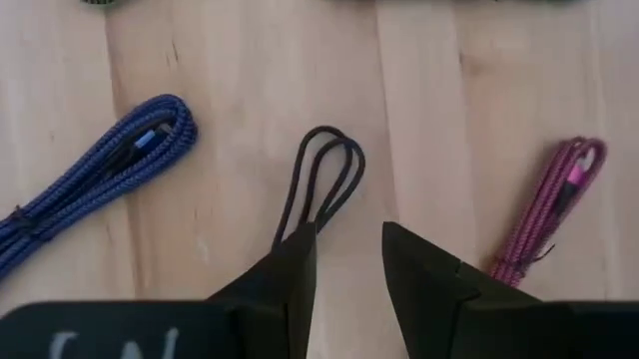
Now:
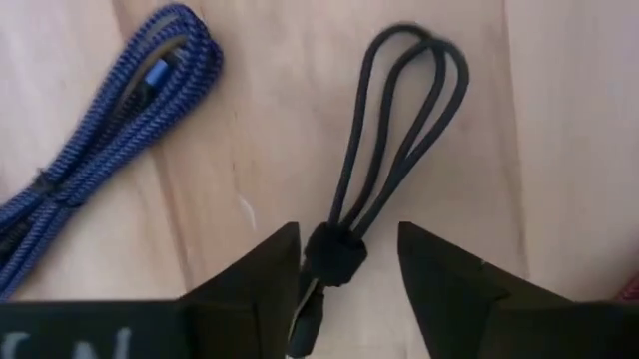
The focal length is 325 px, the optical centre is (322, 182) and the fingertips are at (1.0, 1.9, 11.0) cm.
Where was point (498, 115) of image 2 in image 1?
[384, 188]
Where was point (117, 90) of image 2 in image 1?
[109, 148]
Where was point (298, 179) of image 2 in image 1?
[245, 225]
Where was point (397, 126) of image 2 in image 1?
[319, 192]
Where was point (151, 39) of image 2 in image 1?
[145, 115]
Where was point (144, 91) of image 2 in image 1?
[131, 151]
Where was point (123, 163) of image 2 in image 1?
[102, 205]
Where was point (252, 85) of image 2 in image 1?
[217, 156]
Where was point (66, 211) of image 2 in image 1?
[36, 244]
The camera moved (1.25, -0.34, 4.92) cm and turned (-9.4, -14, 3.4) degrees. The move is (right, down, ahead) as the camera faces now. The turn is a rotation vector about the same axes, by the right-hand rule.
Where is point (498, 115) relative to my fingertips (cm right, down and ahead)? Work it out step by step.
In image 1: (384, 188)
Lens distortion: small
Without the rotation = (384, 188) rotated by (9.4, 14, -3.4) degrees = (472, 126)
Disparity in x = 472 − 498 = -26 px
Pixels from centre = 472 − 322 = 150 px
Depth = (focal length × move right − pixels from centre × move ahead) / disparity = (325 × 1.25 − 150 × 4.92) / (-26) = (406.25 − 738) / (-26) = -331.75 / (-26) = 12.8 cm
Right of the camera = (x − centre x) × depth / focal length = (498 − 322) × 12.8 / 325 = 6.9 cm
Down from the camera = (y − centre y) × depth / focal length = (115 − 182) × 12.8 / 325 = -2.6 cm
Offset = (right, down, depth) − fingertips = (6.9, -2.6, 12.8) − (1.0, 1.9, 11.0) = (5.9, -4.5, 1.8) cm
Is that point where the fingertips would close? no
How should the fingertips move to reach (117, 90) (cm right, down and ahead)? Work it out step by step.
In image 1: (109, 148)
Lens distortion: small
Without the rotation = (109, 148) rotated by (9.4, 14, -3.4) degrees = (202, 109)
Disparity in x = 202 − 117 = 85 px
Pixels from centre = 202 − 322 = -120 px
Depth = (focal length × move right − pixels from centre × move ahead) / disparity = (325 × 1.25 − (-120) × 4.92) / 85 = (406.25 − (-590.4)) / 85 = 996.65 / 85 = 11.7 cm
Right of the camera = (x − centre x) × depth / focal length = (117 − 322) × 11.7 / 325 = -7.4 cm
Down from the camera = (y − centre y) × depth / focal length = (90 − 182) × 11.7 / 325 = -3.3 cm
Offset = (right, down, depth) − fingertips = (-7.4, -3.3, 11.7) − (1.0, 1.9, 11.0) = (-8.4, -5.2, 0.7) cm
Is that point where the fingertips would close? no
